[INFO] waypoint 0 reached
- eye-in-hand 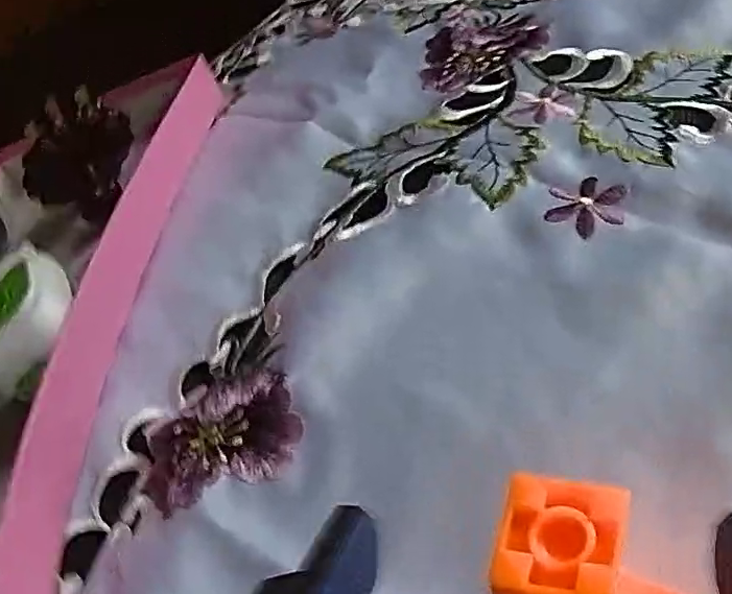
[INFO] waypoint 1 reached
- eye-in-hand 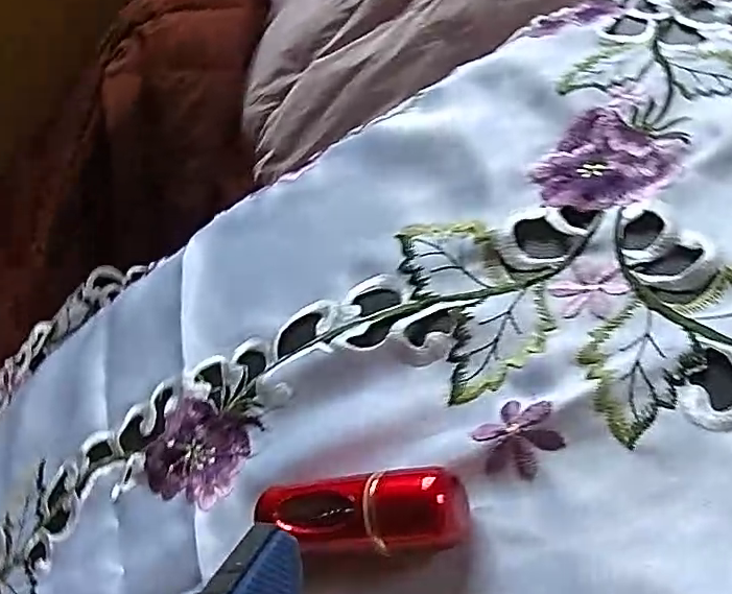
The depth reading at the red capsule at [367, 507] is 7.1 in.
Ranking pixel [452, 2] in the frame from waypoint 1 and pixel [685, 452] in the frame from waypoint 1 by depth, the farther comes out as pixel [452, 2] in the frame from waypoint 1.
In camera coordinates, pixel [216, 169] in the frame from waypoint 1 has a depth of 20.3 in.
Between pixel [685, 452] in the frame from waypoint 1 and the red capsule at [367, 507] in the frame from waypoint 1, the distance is 3.7 in.
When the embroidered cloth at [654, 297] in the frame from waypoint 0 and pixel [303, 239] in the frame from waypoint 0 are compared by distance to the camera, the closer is the embroidered cloth at [654, 297] in the frame from waypoint 0.
